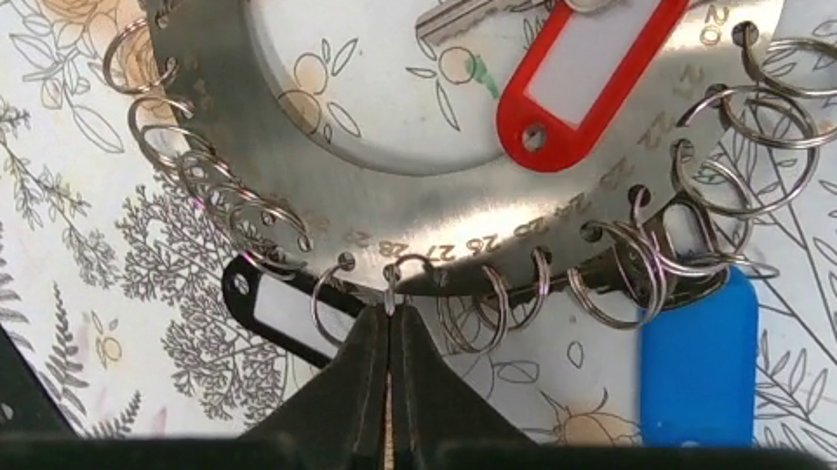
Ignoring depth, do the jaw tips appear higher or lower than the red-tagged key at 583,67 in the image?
The jaw tips are lower in the image.
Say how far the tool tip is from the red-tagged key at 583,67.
The separation between the fingertips and the red-tagged key at 583,67 measures 2.6 in.
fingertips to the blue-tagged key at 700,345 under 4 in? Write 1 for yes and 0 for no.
1
